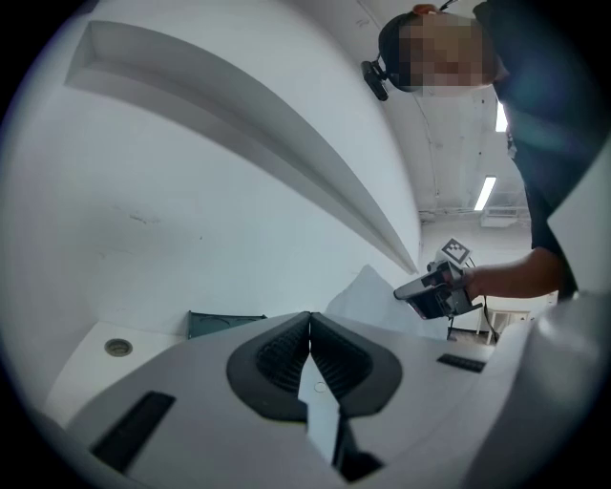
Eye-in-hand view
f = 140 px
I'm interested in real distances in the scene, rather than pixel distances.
As the crow flies, the spot at pixel column 199, row 194 to the spot at pixel column 440, row 231 is 525 cm.
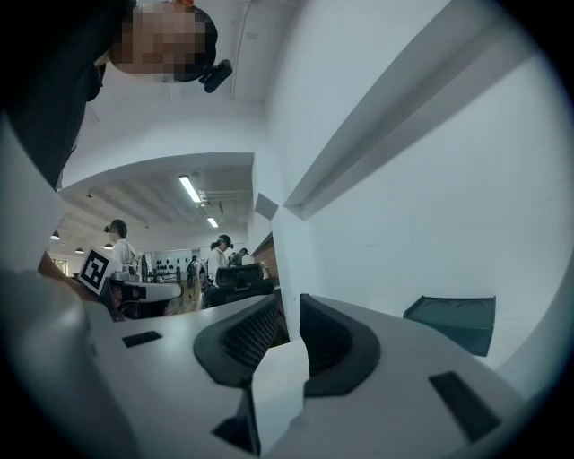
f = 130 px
As the crow flies, the spot at pixel column 168, row 243 to the spot at pixel column 371, row 236 is 640 cm.
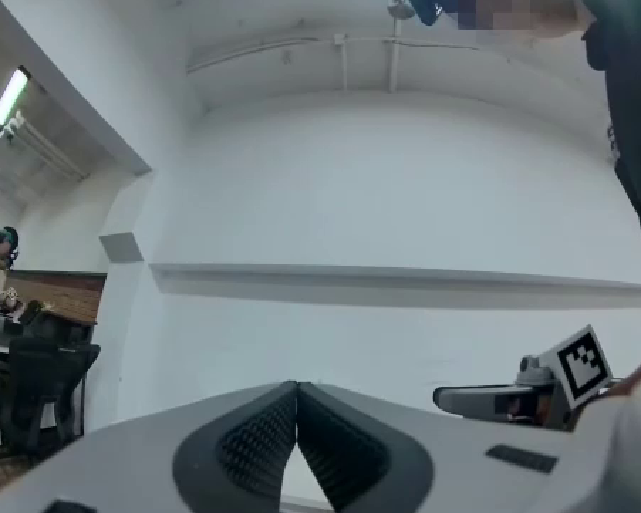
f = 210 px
As the crow flies, the spot at pixel column 370, row 155 to the spot at pixel column 230, row 236 is 94 cm.
